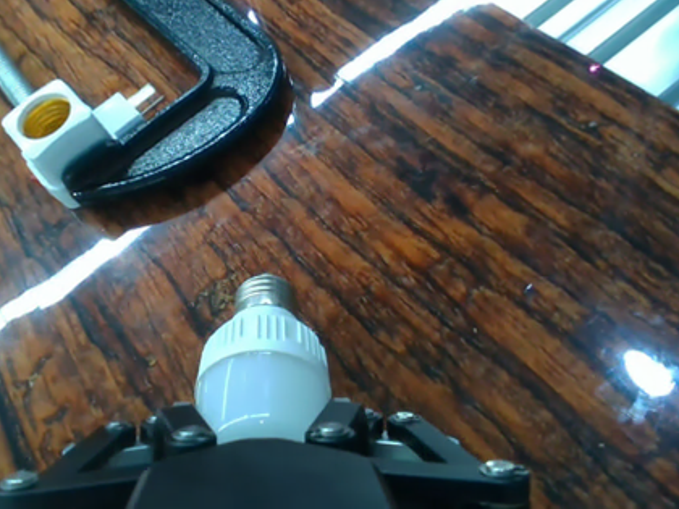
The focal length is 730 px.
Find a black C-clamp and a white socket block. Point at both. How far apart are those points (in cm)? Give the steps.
Black C-clamp: at (167, 144), depth: about 37.6 cm
White socket block: at (49, 152), depth: about 35.9 cm
Difference across the image: about 5.5 cm
Depth difference = 37.6 - 35.9 = 1.7 cm
Total distance = sqrt(difference across the image^2 + depth difference^2) = sqrt(5.5^2 + 1.7^2) = 5.8 cm
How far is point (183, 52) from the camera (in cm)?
40.6
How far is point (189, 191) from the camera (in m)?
0.377
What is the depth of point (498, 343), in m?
0.296
